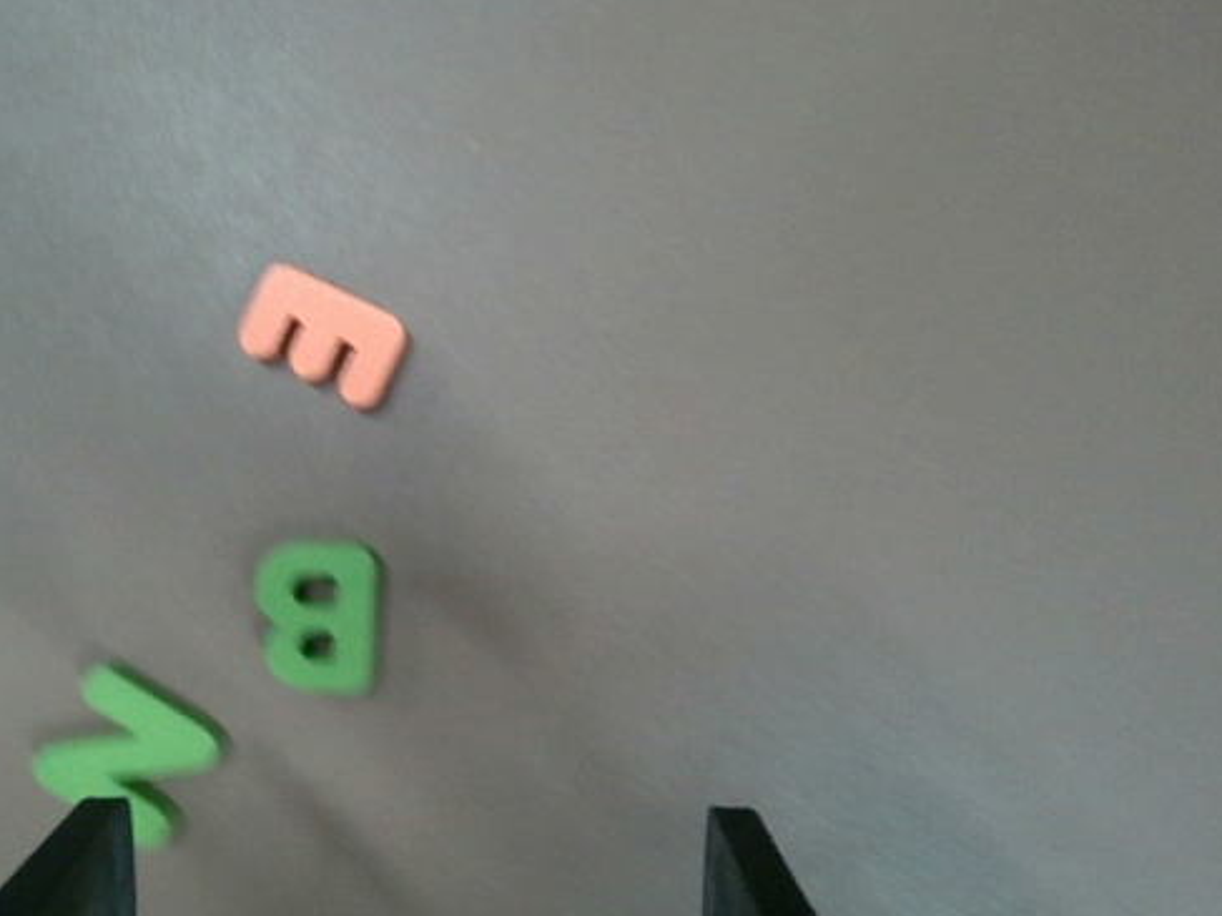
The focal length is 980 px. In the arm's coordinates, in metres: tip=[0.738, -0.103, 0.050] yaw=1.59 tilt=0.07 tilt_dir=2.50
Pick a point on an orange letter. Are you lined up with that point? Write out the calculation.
Orange letter: pixel (332, 322)
Going straight down, the gripper lands at: (426, 758)
Gap right in the picture: about -0.018 m
Gap up in the picture: about 0.094 m
Picture right, in the arm's axes = (cos(yaw), sin(yaw)) = (cos(1.59), sin(1.59)) = (-0.019, 1.000)
Picture up, in the arm's axes = (-sin(yaw), cos(yaw)) = (-1.000, -0.019)
Move = gap right * picture right + gap up * picture up = -0.018 * (-0.019, 1.000) + 0.094 * (-1.000, -0.019) = (-0.094, -0.020) m
Goal = tip + move = (0.738, -0.103) + (-0.094, -0.020) = (0.644, -0.123) m
Distance to move = sqrt((-0.094)^2 + (-0.020)^2) = 0.096 m
Lined up (within 0.02 m)? 0.096 >= 0.02, so no
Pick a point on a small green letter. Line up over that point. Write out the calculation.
Small green letter: pixel (314, 585)
Going straight down, the gripper lands at: (426, 758)
Gap right in the picture: about -0.024 m
Gap up in the picture: about 0.038 m
Picture right, in the arm's axes = (cos(yaw), sin(yaw)) = (cos(1.59), sin(1.59)) = (-0.019, 1.000)
Picture up, in the arm's axes = (-sin(yaw), cos(yaw)) = (-1.000, -0.019)
Move = gap right * picture right + gap up * picture up = -0.024 * (-0.019, 1.000) + 0.038 * (-1.000, -0.019) = (-0.038, -0.025) m
Goal = tip + move = (0.738, -0.103) + (-0.038, -0.025) = (0.700, -0.128) m
Distance to move = sqrt((-0.038)^2 + (-0.025)^2) = 0.045 m
Lined up before moving (within 0.02 m)? 0.045 >= 0.02, so no
